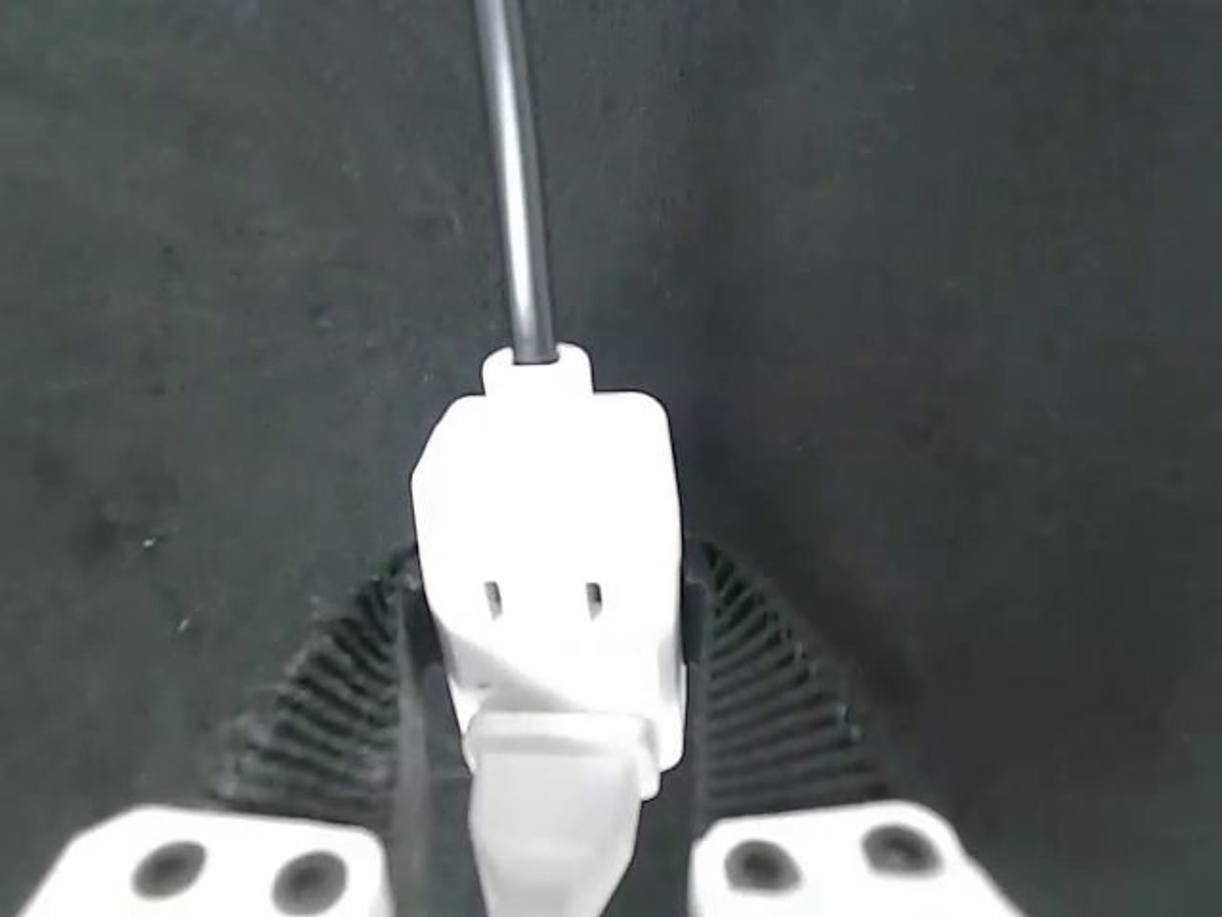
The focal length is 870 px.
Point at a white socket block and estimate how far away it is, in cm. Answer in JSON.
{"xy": [545, 491], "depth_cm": 9.8}
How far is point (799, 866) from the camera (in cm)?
7.4
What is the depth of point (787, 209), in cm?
13.0
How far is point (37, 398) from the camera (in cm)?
12.9
